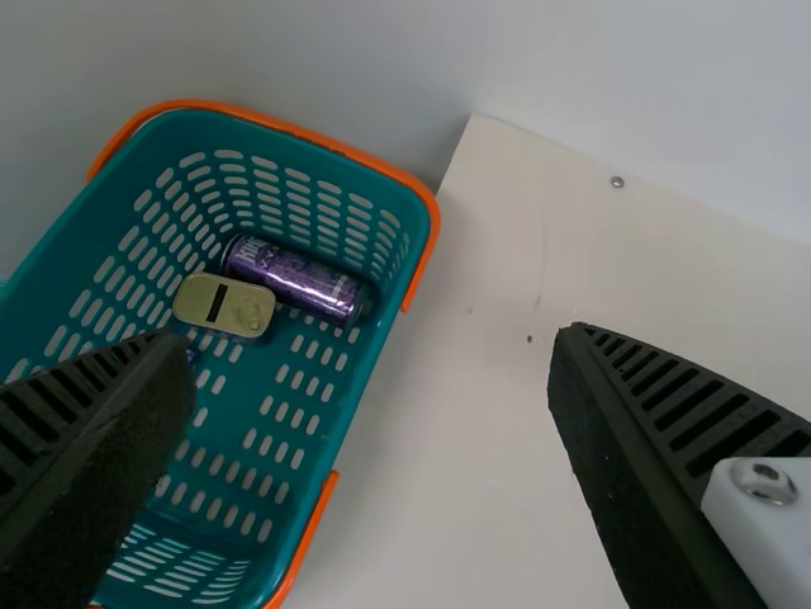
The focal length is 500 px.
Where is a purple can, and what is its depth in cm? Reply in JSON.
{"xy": [306, 284], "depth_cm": 52.2}
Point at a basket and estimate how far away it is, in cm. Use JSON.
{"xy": [195, 174], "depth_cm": 47.6}
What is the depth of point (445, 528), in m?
0.37
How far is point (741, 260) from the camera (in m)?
0.50
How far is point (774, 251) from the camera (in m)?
0.51
